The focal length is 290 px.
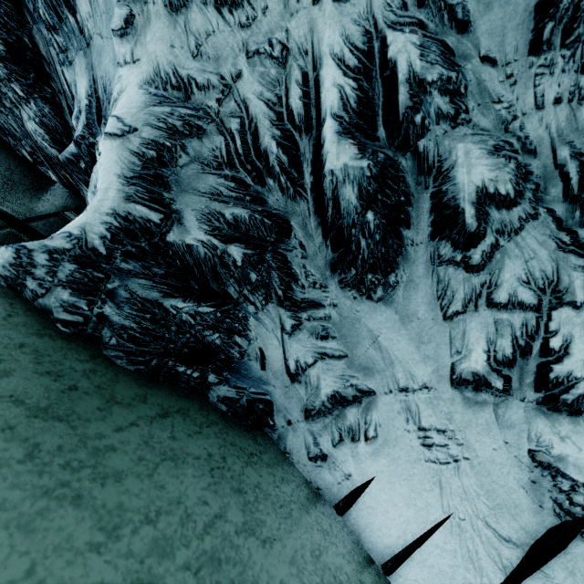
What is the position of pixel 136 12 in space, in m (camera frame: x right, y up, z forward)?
(-0.47, 0.85, 0.89)

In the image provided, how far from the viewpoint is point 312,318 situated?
97cm

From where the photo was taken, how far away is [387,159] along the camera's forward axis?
2.67 feet

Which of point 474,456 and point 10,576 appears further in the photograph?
point 474,456

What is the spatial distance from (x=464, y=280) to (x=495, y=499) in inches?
26.3

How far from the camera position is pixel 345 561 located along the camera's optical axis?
2.83ft

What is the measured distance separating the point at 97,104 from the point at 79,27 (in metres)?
0.25

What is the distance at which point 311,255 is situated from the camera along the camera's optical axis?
3.06 feet

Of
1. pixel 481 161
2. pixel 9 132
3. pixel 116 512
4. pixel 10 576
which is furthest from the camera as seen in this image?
pixel 9 132

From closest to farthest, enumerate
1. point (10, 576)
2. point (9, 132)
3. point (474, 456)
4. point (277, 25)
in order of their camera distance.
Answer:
point (10, 576) → point (277, 25) → point (474, 456) → point (9, 132)

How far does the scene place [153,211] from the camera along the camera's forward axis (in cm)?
81

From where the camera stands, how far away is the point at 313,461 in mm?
1045

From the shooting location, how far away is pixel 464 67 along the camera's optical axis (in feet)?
2.54

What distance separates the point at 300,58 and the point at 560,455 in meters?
1.34

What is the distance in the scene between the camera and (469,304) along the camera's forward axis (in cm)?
85

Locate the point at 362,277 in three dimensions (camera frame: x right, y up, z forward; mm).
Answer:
(219, 44, 903)

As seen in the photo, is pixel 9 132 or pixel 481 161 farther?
pixel 9 132

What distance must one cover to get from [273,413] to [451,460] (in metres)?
0.58

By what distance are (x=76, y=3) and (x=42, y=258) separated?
3.19ft

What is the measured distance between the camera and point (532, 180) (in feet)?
2.59

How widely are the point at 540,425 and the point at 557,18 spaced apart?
1.06 m

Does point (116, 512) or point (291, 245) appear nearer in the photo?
point (116, 512)

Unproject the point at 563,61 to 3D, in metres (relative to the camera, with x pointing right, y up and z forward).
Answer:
(0.68, 0.57, 0.73)
